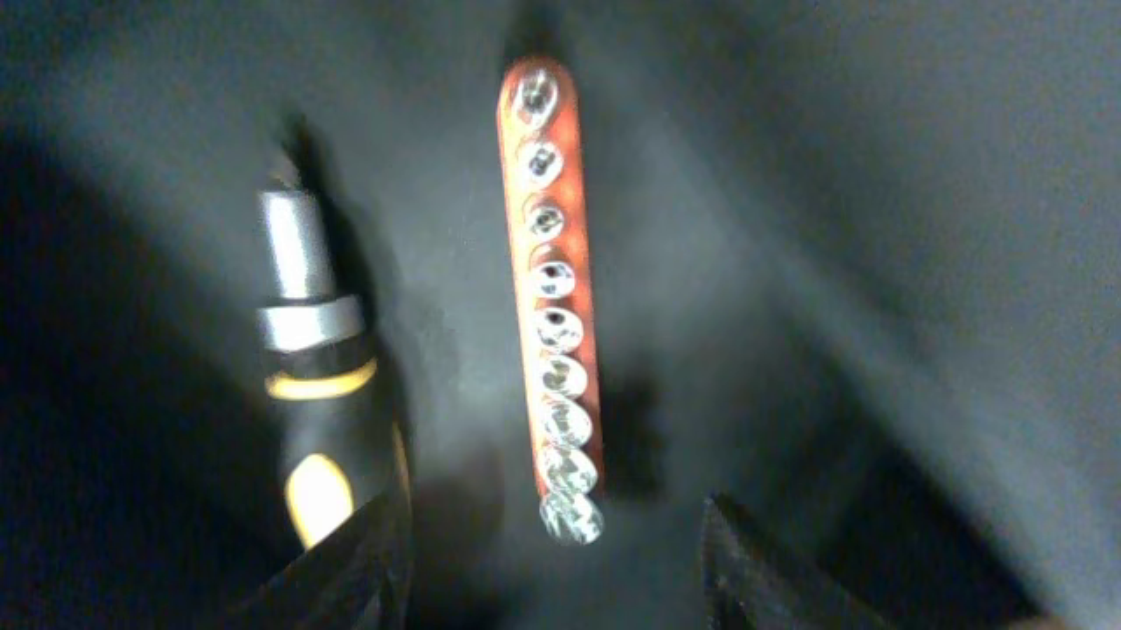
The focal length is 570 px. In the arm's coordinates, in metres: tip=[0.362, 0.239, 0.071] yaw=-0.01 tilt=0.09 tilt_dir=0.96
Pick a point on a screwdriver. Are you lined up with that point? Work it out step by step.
Screwdriver: at (340, 454)
Where the gripper would land: (544, 363)
Gap right in the image ≈ -0.056 m
Gap up in the image ≈ -0.025 m
Image right, in the arm's axes = (cos(yaw), sin(yaw)) = (cos(-0.01), sin(-0.01)) = (1.000, -0.010)
Image up, in the arm's axes = (-sin(yaw), cos(yaw)) = (0.010, 1.000)
Move = gap right × image right + gap up × image up = -0.056 × (1.000, -0.010) + (-0.025) × (0.010, 1.000) = (-0.056, -0.024) m
Goal = tip + move = (0.362, 0.239) + (-0.056, -0.024) = (0.306, 0.215) m
Distance to move = √((-0.056)² + (-0.024)²) = 0.061 m
Lined up (within 0.02 m)? 0.061 ≥ 0.02, so no
